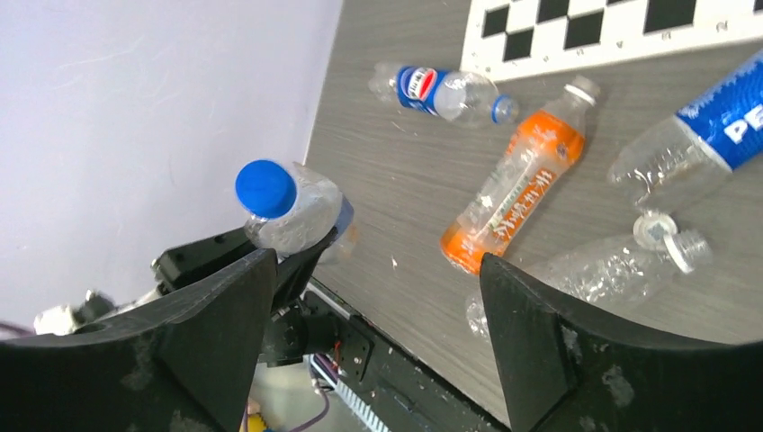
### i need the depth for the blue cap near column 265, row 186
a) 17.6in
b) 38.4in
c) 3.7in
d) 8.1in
d

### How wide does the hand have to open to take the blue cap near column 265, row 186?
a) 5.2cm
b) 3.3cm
b

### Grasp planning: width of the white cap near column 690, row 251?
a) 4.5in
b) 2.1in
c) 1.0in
c

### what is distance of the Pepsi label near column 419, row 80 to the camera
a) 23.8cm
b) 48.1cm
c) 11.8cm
b

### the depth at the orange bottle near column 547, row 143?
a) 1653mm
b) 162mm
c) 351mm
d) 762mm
c

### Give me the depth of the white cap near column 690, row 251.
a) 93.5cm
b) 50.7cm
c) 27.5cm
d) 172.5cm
c

